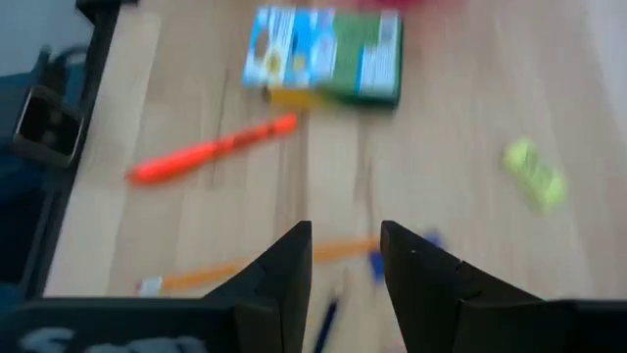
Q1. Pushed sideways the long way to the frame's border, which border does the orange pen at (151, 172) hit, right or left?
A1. Right.

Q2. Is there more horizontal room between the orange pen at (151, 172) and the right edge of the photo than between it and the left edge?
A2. Yes.

